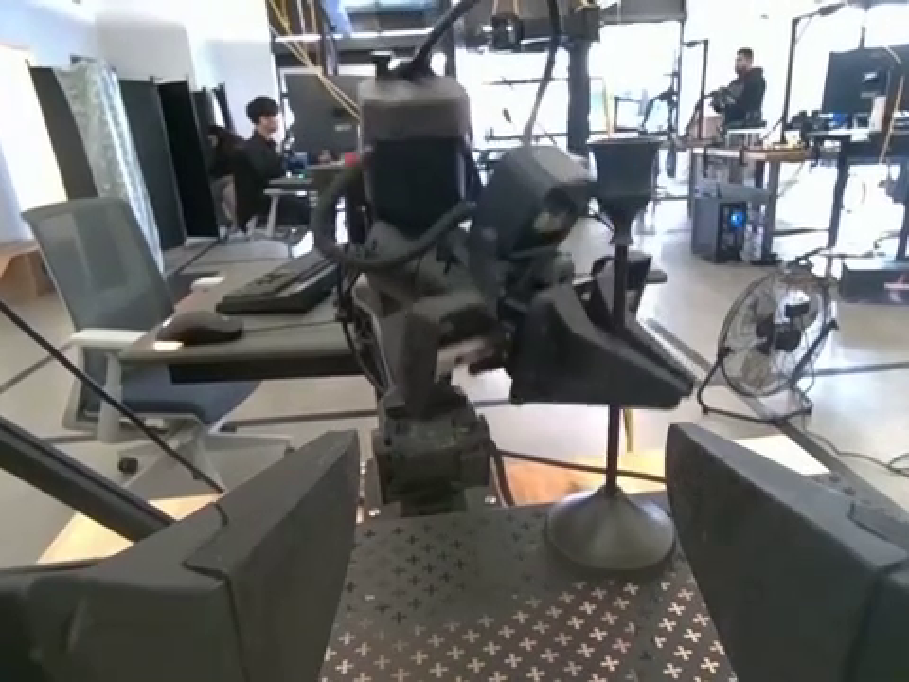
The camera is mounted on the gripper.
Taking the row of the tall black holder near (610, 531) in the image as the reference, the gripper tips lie above it.
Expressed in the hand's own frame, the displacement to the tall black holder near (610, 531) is 7 cm to the right, 15 cm down and 17 cm forward.
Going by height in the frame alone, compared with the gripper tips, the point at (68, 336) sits higher.
